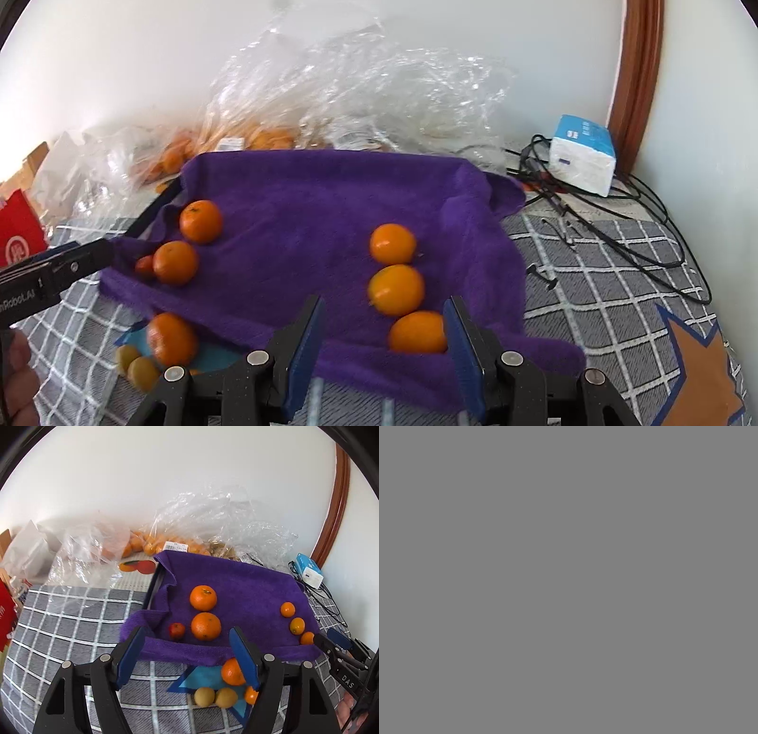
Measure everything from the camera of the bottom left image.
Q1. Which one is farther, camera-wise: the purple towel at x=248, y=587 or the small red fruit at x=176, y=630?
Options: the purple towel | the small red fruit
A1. the purple towel

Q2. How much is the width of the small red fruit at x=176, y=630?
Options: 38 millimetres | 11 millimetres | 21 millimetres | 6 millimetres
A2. 21 millimetres

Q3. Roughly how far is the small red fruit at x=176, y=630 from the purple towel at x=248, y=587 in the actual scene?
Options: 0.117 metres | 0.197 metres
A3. 0.197 metres

